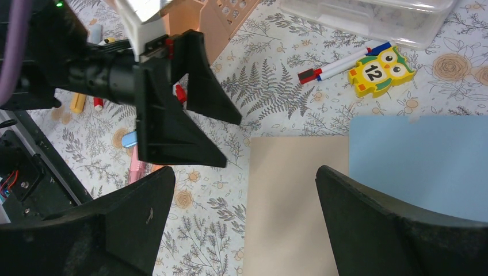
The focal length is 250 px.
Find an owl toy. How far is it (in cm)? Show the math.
Position in the image: (381, 71)
Edge pixels: (354, 85), (405, 59)
Span in the image = √((405 − 354)² + (85 − 59)²) = 57 px
Physical span ≈ 7.0 cm
Distance = focal length × physical span / span in the image = 250 × 7.0 / 57 = 30.7 cm
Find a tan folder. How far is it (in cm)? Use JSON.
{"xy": [287, 244], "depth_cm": 30.6}
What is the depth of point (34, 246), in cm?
5.2
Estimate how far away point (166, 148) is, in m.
0.244
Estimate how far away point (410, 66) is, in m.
0.328
